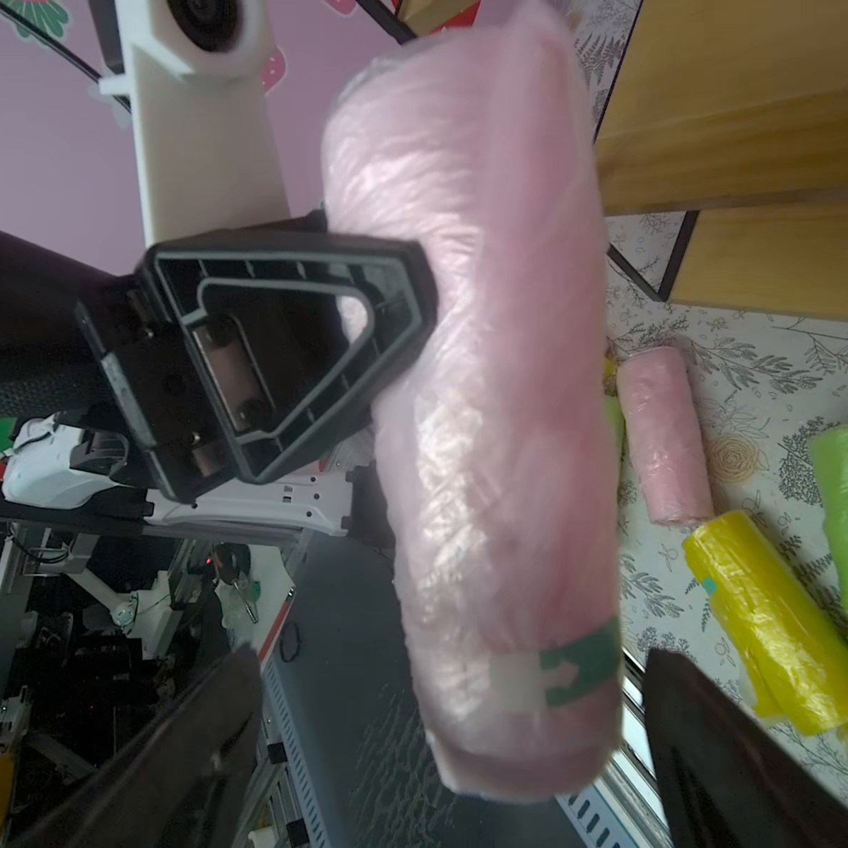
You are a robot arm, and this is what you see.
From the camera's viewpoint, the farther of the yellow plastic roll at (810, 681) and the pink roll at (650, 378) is the pink roll.
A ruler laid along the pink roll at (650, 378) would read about 143 mm.
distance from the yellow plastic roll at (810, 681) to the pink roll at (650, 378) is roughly 227 mm
